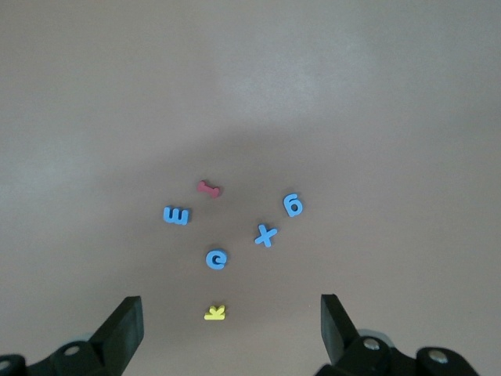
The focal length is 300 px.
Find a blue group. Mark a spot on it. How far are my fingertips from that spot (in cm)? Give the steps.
Where the fingertips would meet: at (232, 299), depth ≈ 16.4 cm
Blue group: at (217, 258), depth ≈ 47.2 cm
Ahead = object depth − fingertip depth = 47.2 − 16.4 = 30.8 cm
Right of the fingertips ≈ -4.3 cm
Down from the fingertips ≈ 4.7 cm
Distance = √(ahead² + right² + down²) = √(30.8² + (-4.3)² + 4.7²) = 31.5 cm
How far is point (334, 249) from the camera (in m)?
0.469
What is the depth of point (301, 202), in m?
0.453
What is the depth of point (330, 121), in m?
0.424
